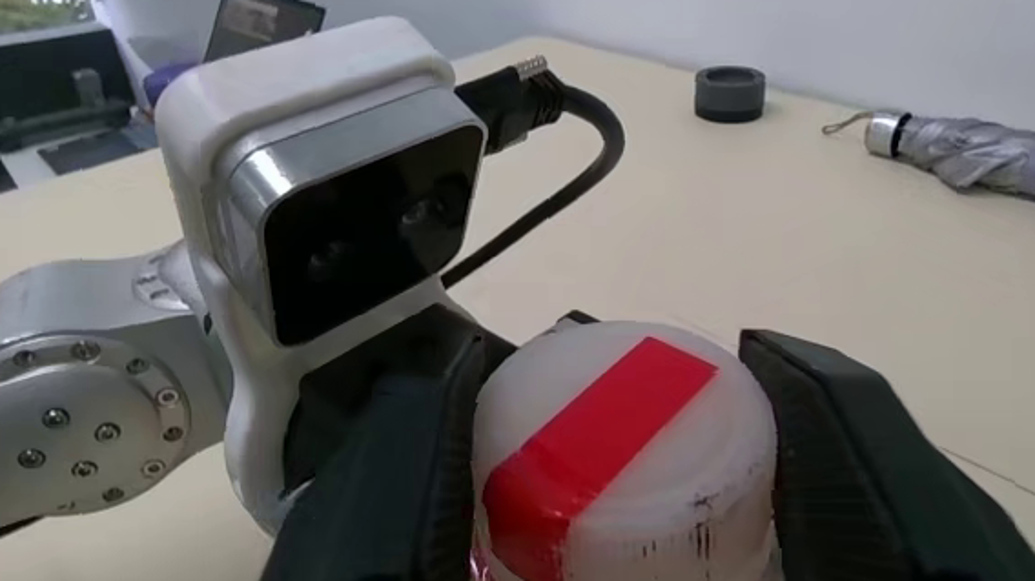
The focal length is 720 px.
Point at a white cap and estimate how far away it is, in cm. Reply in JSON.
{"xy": [624, 463], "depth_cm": 8.4}
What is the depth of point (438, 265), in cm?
15.5
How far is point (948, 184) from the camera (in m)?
0.530
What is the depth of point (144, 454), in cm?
20.5
